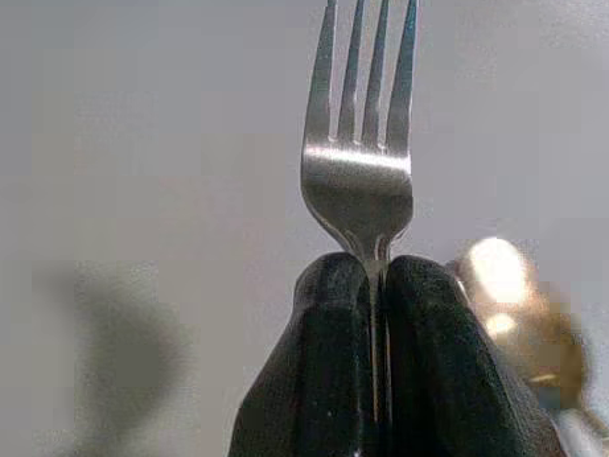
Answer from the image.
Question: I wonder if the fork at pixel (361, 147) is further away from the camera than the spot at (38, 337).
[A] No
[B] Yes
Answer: [A] No

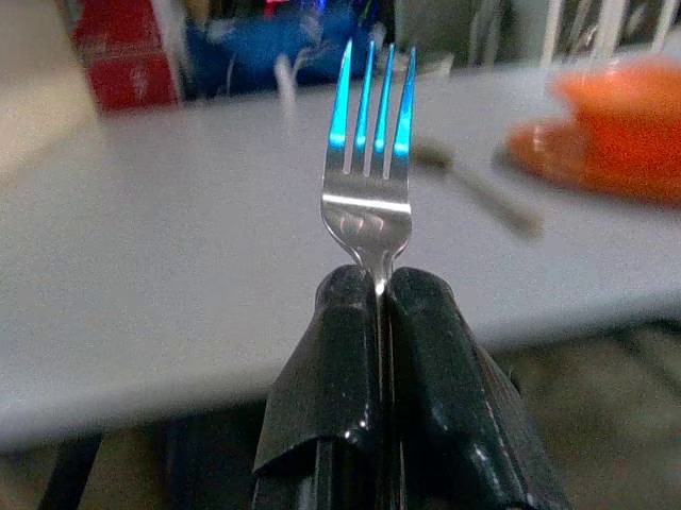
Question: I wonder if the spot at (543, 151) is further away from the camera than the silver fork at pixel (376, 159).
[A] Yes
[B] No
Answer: [A] Yes

